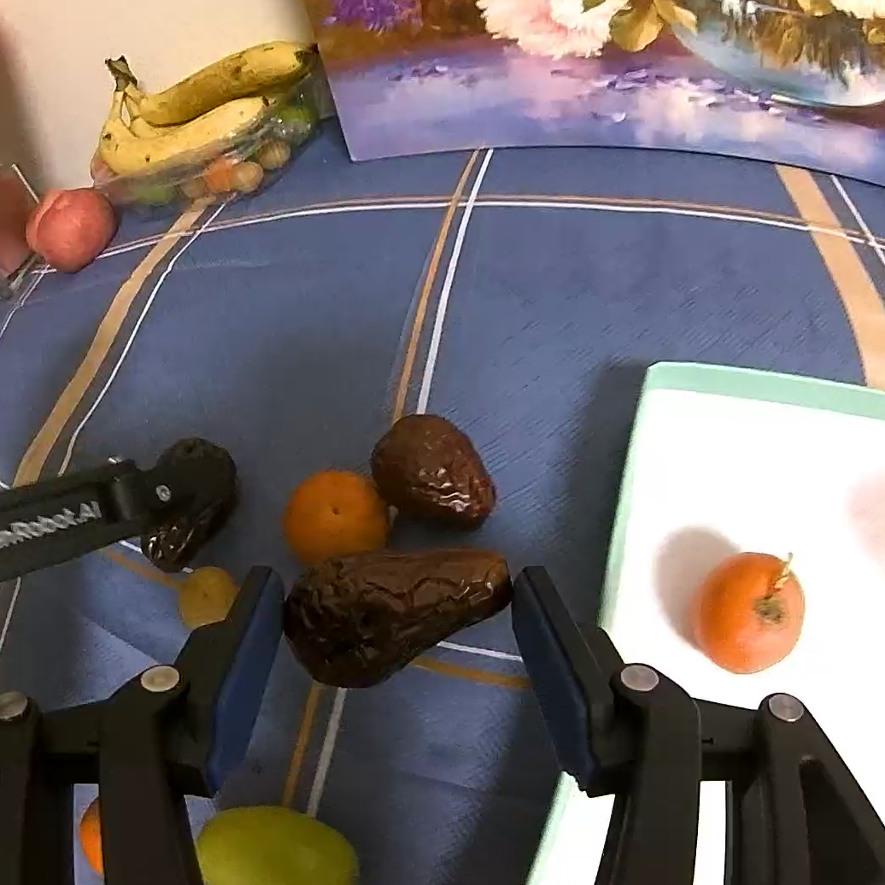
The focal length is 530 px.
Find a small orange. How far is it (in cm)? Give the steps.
Pixel: (336, 510)
Endpoints: (284, 525), (385, 502)
Apparent size = √((385 − 284)² + (525 − 502)²) = 104 px
Actual size ≈ 3.5 cm
Distance = focal length × actual size / apparent size = 530 × 3.5 / 104 = 17.8 cm
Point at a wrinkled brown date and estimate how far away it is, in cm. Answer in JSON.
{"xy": [360, 613], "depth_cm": 10.7}
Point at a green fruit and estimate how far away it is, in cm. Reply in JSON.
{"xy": [278, 864], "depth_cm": 10.9}
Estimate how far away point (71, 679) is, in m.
0.191
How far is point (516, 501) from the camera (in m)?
0.179
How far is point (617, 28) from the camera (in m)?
0.209
